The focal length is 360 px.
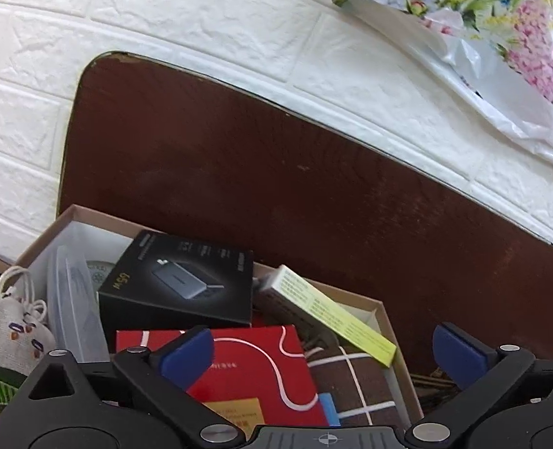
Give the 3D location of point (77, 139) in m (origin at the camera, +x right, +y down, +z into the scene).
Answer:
(-0.180, -0.076, 0.282)

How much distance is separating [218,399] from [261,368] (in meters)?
0.030

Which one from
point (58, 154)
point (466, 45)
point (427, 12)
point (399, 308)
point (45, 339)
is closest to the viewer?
point (45, 339)

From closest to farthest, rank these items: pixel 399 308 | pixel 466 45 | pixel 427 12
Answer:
pixel 427 12 → pixel 466 45 → pixel 399 308

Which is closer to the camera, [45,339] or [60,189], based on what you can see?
[45,339]

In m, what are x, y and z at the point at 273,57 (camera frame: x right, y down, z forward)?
(-0.006, -0.136, 0.272)

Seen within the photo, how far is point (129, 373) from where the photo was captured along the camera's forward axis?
80 millimetres

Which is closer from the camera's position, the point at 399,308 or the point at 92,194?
the point at 92,194

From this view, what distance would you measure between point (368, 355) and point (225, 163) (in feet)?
0.611

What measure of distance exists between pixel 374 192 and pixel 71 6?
32.7cm

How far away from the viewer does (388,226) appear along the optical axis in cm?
31.9

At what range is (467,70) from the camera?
259 mm

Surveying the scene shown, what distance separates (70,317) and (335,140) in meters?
0.233

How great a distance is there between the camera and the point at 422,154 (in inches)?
12.22

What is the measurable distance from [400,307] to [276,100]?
241 millimetres

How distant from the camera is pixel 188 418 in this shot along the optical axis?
6.6 centimetres

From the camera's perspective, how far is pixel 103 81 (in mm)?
263

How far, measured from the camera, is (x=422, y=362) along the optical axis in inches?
15.50

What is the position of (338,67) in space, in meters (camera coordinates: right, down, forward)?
(0.048, -0.131, 0.276)

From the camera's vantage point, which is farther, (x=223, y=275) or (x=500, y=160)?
(x=500, y=160)

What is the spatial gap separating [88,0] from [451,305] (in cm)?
47.6

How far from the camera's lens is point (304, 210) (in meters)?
0.313

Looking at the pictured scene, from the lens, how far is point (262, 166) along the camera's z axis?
0.973 ft
